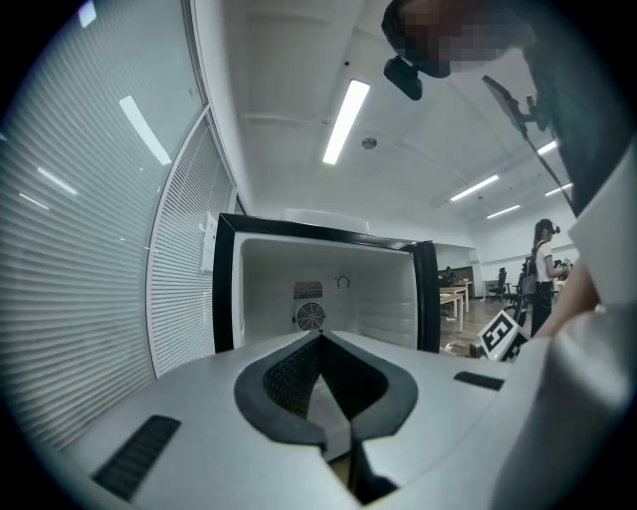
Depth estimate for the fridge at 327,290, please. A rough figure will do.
0.4 m.
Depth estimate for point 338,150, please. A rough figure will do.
1.8 m.
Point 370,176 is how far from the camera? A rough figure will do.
2.9 m.
